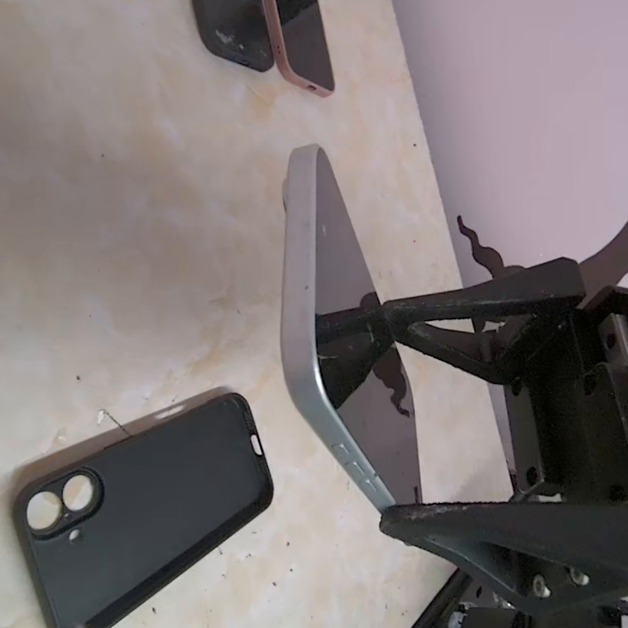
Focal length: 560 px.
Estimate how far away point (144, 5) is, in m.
0.36
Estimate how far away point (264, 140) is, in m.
0.44
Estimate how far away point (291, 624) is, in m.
0.37
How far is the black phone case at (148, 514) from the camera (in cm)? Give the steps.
True span ≈ 7.4 cm
Opposite edges: (116, 443), (176, 576)
Apparent span = √((176 − 116)² + (576 − 443)²) = 146 px
Depth = focal length × true span / apparent span = 560 × 7.4 / 146 = 28.4 cm
